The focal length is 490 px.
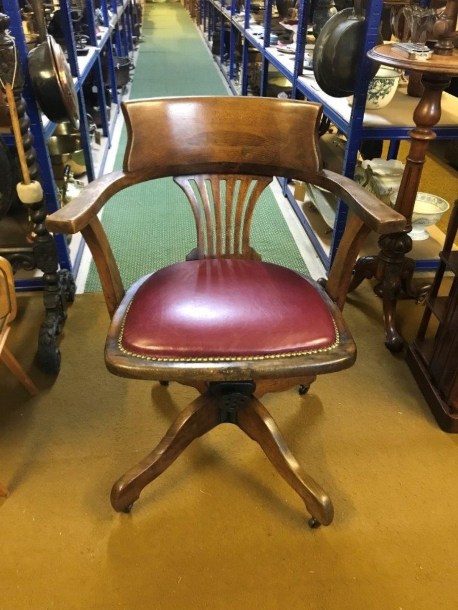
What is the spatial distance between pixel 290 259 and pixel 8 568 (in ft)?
5.16

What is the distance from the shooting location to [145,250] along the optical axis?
7.40ft

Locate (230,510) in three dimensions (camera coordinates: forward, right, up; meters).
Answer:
(1.22, 0.00, -0.51)

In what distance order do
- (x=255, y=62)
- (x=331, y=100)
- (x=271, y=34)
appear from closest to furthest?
(x=331, y=100)
(x=271, y=34)
(x=255, y=62)

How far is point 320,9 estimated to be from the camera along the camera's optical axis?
2506 mm

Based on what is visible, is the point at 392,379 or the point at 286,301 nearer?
the point at 286,301

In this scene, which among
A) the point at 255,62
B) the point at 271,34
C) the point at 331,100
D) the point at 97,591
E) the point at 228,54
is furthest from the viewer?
the point at 228,54

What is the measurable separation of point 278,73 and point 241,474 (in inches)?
159

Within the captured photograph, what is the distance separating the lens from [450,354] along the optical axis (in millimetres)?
1422

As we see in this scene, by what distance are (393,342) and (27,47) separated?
63.7 inches

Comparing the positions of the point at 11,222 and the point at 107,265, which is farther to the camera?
the point at 11,222

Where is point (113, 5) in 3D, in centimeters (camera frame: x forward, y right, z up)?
(432, -102, 265)

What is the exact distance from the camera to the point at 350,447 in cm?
138

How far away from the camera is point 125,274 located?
208 cm

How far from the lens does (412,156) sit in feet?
5.04

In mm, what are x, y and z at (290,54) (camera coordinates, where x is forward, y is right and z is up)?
(2773, 347, 1420)

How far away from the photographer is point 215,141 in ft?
4.05

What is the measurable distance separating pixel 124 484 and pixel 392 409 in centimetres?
83

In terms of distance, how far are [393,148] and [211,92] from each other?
263 cm

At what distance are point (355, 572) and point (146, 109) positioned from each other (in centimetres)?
118

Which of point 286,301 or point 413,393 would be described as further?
point 413,393

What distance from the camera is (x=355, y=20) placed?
4.99ft

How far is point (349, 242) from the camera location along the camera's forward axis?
3.49 ft
